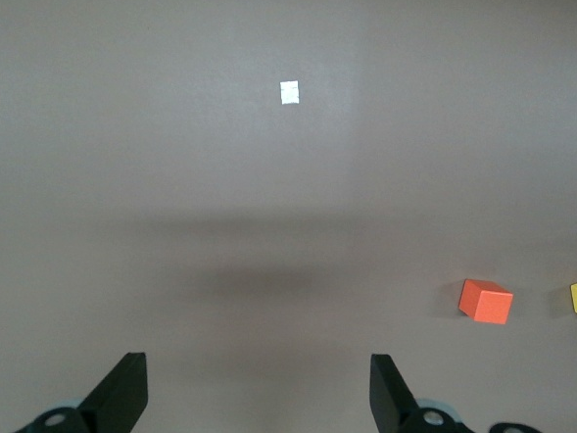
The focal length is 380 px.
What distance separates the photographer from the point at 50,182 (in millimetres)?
525

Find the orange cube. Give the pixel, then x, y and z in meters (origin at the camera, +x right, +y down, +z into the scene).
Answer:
(484, 301), at (0.284, 0.123, 0.549)

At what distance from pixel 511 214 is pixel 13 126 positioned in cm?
72.7

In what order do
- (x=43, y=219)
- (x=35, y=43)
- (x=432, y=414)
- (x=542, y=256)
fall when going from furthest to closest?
(x=542, y=256) > (x=43, y=219) > (x=35, y=43) > (x=432, y=414)

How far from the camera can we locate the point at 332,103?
53.0 cm

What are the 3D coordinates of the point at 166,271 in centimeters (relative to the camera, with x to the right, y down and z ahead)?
(-18.2, 8.2, 56.0)

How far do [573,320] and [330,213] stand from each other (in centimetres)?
44.5

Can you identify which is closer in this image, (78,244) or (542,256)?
(78,244)

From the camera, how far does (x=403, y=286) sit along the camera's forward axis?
588 millimetres

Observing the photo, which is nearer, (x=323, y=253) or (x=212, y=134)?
(x=212, y=134)

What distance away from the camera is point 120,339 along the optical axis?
575 mm

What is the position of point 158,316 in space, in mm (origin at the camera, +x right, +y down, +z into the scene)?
(-198, 153, 572)

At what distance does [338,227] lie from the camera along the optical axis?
1.851 feet

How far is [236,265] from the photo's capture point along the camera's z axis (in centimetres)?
56.5

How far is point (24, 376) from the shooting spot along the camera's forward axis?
57.6cm

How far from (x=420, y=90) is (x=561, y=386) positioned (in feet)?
1.809

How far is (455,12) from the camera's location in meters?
0.517

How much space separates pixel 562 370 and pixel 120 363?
0.749 meters
